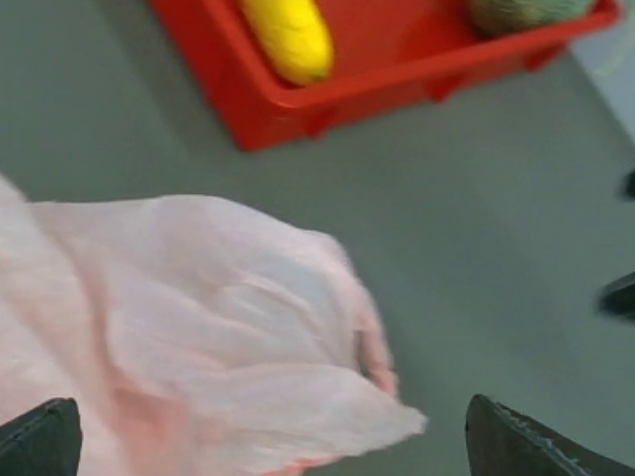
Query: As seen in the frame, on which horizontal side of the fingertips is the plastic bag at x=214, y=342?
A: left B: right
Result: A
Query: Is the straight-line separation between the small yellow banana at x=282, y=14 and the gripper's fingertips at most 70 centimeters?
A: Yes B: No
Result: A
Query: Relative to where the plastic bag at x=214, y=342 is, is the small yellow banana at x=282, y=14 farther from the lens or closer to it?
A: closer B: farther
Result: B
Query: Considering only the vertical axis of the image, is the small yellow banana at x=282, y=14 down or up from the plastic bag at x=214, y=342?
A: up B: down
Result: A
